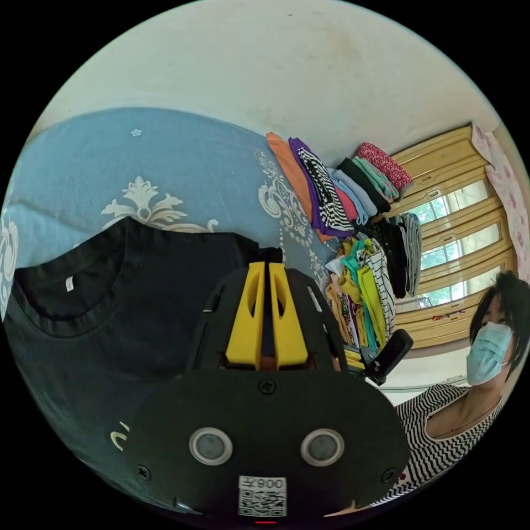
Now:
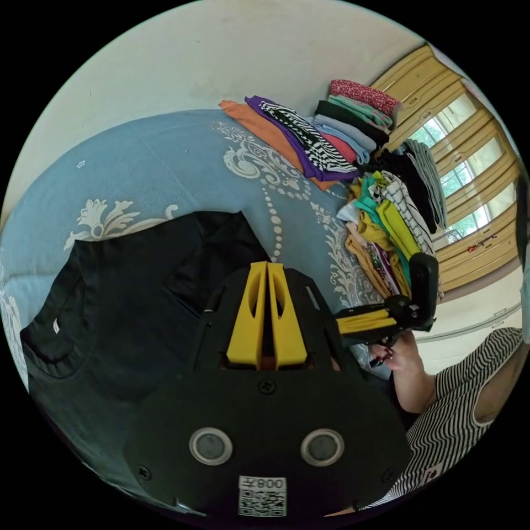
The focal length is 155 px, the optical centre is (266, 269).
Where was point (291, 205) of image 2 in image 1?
[295, 248]
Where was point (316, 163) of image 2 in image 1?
[324, 219]
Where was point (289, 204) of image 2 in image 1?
[294, 247]
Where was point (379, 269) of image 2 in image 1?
[346, 316]
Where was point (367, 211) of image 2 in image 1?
[349, 270]
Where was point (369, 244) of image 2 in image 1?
[343, 294]
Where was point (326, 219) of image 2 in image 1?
[316, 266]
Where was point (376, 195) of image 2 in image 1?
[361, 258]
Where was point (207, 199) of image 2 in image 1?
[240, 225]
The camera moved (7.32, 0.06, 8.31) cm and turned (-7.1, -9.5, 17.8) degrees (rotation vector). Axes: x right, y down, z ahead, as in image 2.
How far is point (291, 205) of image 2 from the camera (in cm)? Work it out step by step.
In image 1: (295, 248)
Lens distortion: small
Without the rotation = (295, 248) rotated by (7.1, 9.5, -17.8) degrees = (312, 214)
Shift in x = 312 - 291 = 21 px
Pixels from centre = 312 - 266 = 46 px
Depth = (focal length · move right - pixels from centre · move ahead) / shift = (155 · 7.32 - 46 · 8.31) / 21 = (1134.6 - 382.26) / 21 = 752.34 / 21 = 35.8 cm
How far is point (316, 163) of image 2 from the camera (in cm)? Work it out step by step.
In image 1: (324, 219)
Lens distortion: too large to triangulate
Depth by eye ≈ 39.3 cm
